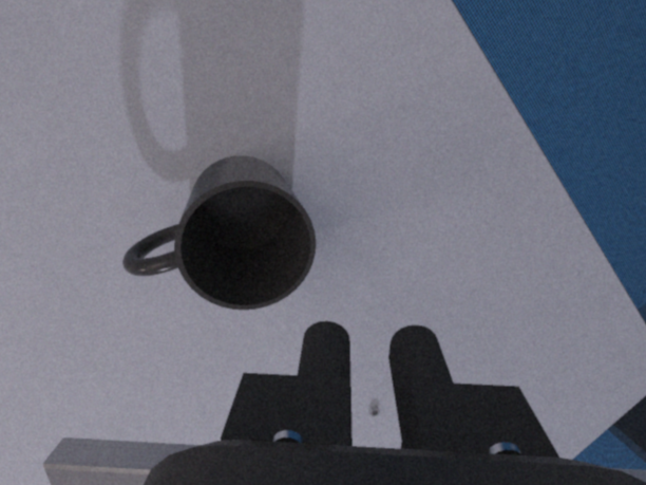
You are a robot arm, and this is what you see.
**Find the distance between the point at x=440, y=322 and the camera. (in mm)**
361 mm

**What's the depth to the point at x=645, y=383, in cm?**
47.9 cm

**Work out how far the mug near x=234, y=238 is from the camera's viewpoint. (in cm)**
27.9 cm

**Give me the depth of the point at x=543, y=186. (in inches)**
13.1 in

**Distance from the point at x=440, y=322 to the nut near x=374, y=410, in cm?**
11.2 cm

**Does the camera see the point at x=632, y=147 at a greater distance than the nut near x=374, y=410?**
Yes

